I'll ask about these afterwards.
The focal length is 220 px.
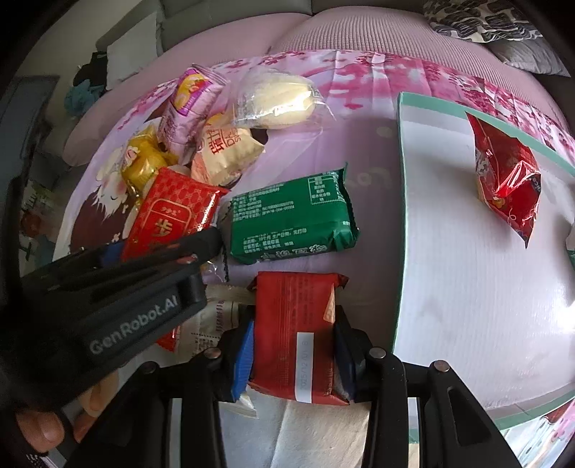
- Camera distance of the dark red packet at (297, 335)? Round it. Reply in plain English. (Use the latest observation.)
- The image puts the dark red packet at (297, 335) at a depth of 10 cm.
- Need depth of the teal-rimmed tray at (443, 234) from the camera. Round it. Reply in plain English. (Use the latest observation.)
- The camera is separated from the teal-rimmed tray at (443, 234) by 12 cm.
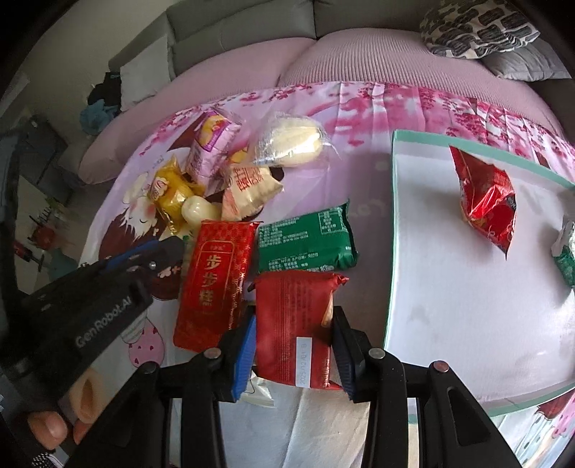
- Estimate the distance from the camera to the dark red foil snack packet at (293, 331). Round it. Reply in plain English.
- The range from the camera to the dark red foil snack packet at (293, 331) is 11 cm.
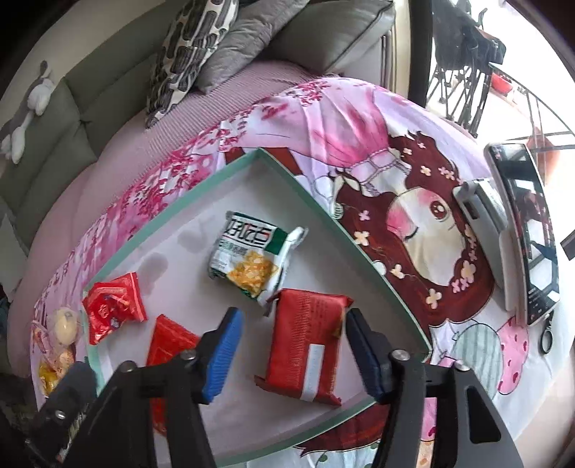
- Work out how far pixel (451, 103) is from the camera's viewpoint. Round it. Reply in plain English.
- Pixel (451, 103) has a depth from the camera of 80 cm.
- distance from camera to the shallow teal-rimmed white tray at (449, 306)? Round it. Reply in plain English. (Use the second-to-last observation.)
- The shallow teal-rimmed white tray at (449, 306) is at a depth of 13 cm.
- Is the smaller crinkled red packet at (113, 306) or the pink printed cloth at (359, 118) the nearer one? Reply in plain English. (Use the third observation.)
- Of the pink printed cloth at (359, 118) and the smaller crinkled red packet at (113, 306), the one nearer the lens is the smaller crinkled red packet.
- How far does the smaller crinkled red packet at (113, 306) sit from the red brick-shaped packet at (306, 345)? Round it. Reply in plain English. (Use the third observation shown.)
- Measured in 3D, the distance from the red brick-shaped packet at (306, 345) to the smaller crinkled red packet at (113, 306) is 18 cm.
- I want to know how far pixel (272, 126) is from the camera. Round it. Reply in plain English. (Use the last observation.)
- Pixel (272, 126) is at a depth of 27 cm.
